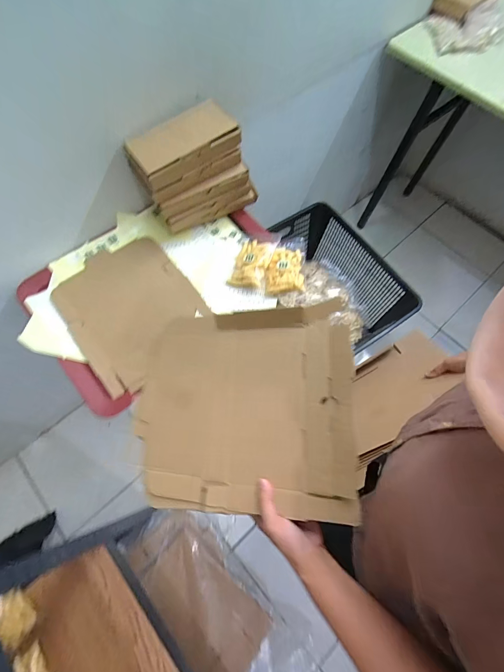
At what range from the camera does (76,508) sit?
1109 millimetres

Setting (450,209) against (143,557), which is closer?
(143,557)

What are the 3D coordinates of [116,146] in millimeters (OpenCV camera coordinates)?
(-253, -353, 578)

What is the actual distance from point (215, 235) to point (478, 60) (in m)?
0.919

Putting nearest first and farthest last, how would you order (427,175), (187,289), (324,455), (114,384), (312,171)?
(324,455) < (114,384) < (187,289) < (312,171) < (427,175)

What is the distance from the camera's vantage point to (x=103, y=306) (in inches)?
25.92

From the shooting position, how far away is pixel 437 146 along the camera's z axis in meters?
1.405

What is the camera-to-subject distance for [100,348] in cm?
62.3

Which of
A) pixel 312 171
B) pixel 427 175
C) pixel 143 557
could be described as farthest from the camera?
pixel 427 175

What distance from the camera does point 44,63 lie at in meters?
0.442

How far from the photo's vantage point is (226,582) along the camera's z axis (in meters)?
0.874

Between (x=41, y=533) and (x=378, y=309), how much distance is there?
1400 millimetres

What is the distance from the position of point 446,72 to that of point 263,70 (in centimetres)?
58.1

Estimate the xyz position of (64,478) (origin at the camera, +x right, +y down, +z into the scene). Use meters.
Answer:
(-0.691, 0.525, 1.139)

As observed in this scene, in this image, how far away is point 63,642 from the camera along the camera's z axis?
57.7cm

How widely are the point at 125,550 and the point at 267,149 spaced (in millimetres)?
1367

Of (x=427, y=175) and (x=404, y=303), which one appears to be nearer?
(x=404, y=303)

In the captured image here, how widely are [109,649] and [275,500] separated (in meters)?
0.530

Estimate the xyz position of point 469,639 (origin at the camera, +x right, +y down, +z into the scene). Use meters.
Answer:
(0.114, 0.159, 0.163)

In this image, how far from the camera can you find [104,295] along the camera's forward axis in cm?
66.5

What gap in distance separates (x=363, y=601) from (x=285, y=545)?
0.087 meters

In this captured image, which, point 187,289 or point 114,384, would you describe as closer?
point 114,384

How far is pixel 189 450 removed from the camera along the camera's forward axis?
41.6cm
